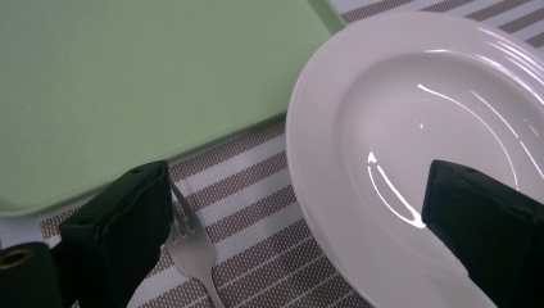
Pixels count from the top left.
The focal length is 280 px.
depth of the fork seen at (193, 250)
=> Approx. 15.9 cm
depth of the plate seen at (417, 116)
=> Approx. 20.4 cm
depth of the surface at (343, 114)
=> Approx. 18.2 cm
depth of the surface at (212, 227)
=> Approx. 16.8 cm
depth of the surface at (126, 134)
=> Approx. 18.2 cm
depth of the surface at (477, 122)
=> Approx. 20.6 cm
